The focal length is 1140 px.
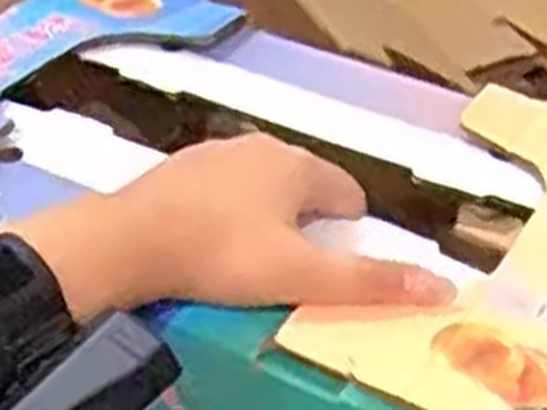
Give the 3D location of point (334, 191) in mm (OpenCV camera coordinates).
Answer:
(27, -6, 500)

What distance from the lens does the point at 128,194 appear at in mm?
463

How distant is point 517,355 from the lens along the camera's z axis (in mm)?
442

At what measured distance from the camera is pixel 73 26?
25.32 inches

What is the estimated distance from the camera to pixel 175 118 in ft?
2.025

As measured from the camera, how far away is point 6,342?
39.9 cm

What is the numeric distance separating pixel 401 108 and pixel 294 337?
27.7 cm

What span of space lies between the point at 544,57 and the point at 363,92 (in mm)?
536

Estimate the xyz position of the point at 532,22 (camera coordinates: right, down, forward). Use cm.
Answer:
(27.3, -19.2, 120.7)

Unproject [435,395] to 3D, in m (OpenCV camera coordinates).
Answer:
(0.061, 0.072, 0.426)

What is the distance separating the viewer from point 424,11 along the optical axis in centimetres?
122.4

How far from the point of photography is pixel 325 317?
45.1 centimetres

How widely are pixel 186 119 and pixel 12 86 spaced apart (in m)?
0.093

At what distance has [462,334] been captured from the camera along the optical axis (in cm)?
44.8

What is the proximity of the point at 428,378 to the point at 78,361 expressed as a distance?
5.27 inches

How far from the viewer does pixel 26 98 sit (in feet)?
1.904
